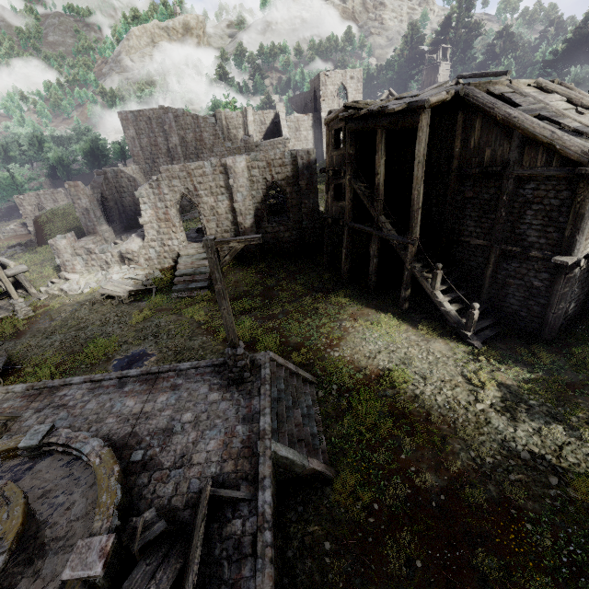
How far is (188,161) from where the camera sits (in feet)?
126

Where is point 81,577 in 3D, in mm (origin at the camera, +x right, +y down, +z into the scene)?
(-3518, 4673, 4863)

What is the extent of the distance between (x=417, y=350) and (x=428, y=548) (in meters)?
7.18

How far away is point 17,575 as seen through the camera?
5.23 m

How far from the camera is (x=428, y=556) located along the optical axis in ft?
21.3

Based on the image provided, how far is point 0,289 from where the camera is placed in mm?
22047

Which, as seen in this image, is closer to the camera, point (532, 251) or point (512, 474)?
point (512, 474)

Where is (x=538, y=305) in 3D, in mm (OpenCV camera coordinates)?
(9794, 424, 11805)

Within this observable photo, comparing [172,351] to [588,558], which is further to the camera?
[172,351]

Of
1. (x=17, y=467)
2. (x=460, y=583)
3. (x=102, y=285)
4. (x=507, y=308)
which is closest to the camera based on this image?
(x=460, y=583)

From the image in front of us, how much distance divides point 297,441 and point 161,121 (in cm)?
4115

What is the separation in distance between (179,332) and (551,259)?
1639 cm

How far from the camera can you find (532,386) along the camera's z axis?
33.6ft

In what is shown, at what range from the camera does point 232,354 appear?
30.3ft

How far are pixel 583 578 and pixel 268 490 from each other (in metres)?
6.68

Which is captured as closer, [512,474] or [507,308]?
[512,474]

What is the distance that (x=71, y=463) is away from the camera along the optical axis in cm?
709

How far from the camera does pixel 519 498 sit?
7.31 meters

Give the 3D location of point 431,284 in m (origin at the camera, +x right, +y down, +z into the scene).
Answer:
(6.20, -0.44, 13.36)

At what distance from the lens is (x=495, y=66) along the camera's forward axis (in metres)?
58.1

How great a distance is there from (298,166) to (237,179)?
4.44 m

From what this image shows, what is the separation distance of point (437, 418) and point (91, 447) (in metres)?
9.83

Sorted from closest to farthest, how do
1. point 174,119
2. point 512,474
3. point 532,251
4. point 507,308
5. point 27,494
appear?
point 27,494, point 512,474, point 532,251, point 507,308, point 174,119
